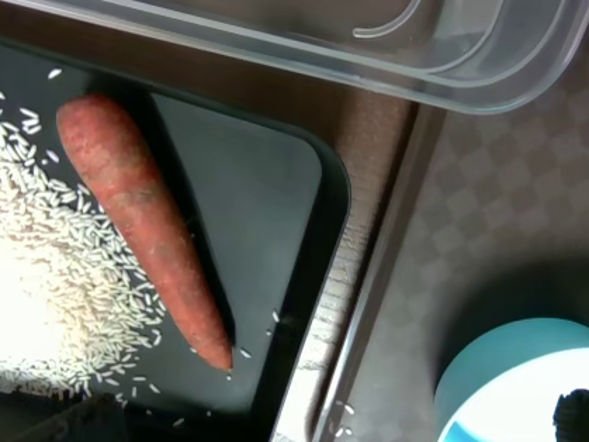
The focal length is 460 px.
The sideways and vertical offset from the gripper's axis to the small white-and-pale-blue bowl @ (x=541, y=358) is 3.2 in to the right and 1.8 in down.
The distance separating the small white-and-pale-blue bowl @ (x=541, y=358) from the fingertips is 4.7 in.
